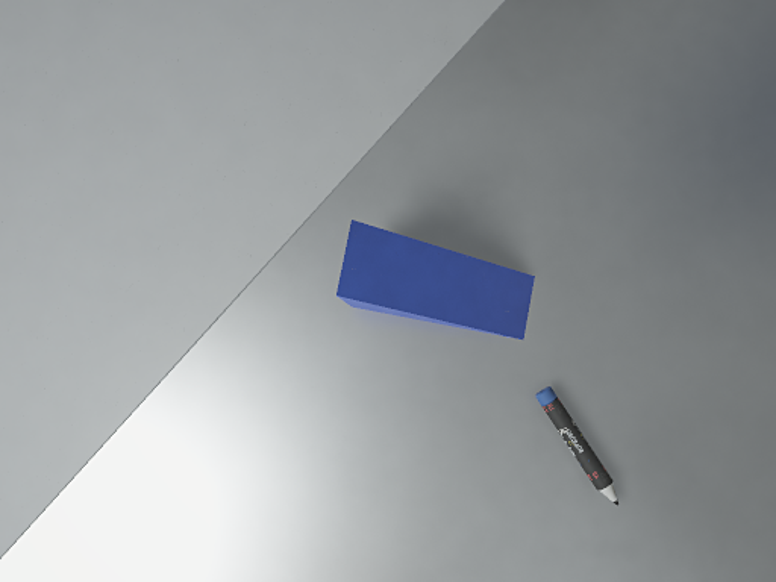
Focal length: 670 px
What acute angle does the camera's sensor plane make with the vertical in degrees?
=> ~84°
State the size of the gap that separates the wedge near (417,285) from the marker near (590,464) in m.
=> ~0.043 metres
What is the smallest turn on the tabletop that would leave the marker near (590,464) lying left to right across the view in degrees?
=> ~57°
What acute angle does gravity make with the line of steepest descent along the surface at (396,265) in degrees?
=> ~54°
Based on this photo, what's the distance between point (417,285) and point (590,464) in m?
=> ~0.200 metres
